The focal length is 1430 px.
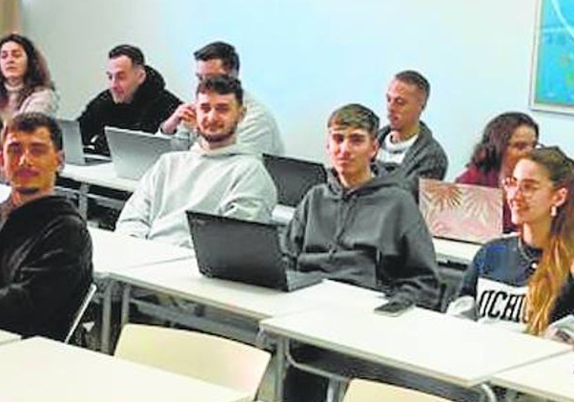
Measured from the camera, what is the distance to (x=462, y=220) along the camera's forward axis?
16.3 feet

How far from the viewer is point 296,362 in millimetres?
3987

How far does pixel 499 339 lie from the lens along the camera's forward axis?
3.72 meters

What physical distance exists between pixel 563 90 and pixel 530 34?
0.32m

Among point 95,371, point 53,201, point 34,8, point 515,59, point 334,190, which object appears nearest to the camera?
point 95,371

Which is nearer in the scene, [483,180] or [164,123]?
[483,180]

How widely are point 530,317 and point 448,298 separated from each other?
2.54 ft

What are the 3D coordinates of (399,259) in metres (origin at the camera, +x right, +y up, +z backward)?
(0.35, -0.18, -4.44)

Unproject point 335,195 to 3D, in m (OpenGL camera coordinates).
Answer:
(0.15, 0.02, -4.59)

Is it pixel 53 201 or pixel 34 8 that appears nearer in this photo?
pixel 53 201

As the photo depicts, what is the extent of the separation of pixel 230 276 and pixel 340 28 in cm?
339

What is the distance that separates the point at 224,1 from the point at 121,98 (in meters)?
1.03

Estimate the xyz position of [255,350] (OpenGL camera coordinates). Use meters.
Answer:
(-0.07, -0.34, -3.22)

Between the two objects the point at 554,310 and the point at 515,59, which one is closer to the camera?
the point at 554,310

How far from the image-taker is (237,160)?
16.4 ft

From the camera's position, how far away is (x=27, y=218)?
3.66 metres

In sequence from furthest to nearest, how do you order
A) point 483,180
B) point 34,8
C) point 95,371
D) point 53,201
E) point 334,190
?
1. point 34,8
2. point 483,180
3. point 334,190
4. point 53,201
5. point 95,371

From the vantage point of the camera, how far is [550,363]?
3.49m

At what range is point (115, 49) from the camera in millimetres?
7355

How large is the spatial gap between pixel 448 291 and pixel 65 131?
7.22ft

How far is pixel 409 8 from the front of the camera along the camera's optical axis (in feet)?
23.4

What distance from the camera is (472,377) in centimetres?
334

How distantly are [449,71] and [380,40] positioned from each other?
1.45ft
